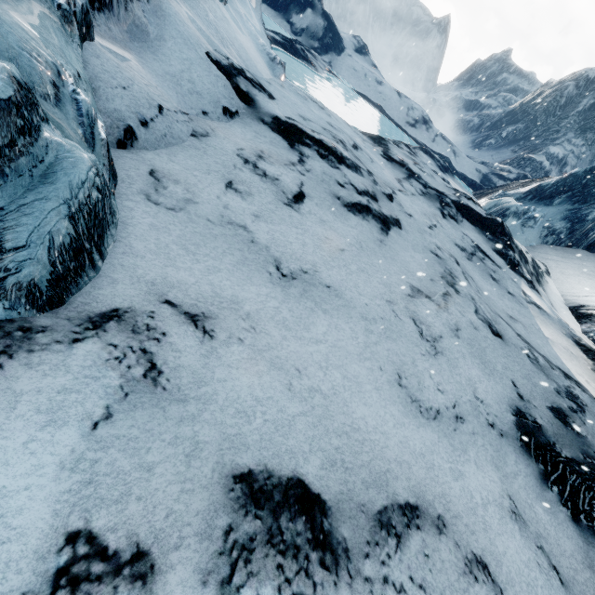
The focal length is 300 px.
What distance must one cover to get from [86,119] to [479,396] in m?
6.98

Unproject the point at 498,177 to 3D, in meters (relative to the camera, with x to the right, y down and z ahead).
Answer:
(28.14, -16.83, 41.59)

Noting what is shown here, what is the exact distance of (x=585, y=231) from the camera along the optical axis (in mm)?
21141

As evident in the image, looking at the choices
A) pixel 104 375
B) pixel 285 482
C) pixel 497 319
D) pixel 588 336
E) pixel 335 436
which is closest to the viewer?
pixel 104 375

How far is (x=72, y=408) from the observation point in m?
2.04

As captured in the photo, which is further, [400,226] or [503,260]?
[503,260]

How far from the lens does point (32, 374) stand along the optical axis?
2.03m

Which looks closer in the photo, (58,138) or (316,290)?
(58,138)

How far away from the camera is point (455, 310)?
7.03 m

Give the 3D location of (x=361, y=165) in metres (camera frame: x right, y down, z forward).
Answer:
(2.10, -4.37, 9.80)

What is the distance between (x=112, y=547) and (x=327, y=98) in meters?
25.9

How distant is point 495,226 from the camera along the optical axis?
14406mm

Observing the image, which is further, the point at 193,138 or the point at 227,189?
the point at 193,138

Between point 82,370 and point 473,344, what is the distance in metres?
6.85

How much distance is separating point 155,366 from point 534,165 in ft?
204

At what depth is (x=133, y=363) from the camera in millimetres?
2479

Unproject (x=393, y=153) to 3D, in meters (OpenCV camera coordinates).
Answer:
(4.94, -7.37, 15.27)

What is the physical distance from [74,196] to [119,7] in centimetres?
541

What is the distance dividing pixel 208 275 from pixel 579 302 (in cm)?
2124

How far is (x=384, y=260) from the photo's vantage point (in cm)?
695

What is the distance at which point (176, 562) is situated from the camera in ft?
5.95

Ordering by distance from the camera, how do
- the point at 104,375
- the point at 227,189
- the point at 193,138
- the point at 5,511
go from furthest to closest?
the point at 193,138
the point at 227,189
the point at 104,375
the point at 5,511

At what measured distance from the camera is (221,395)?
2.77 m
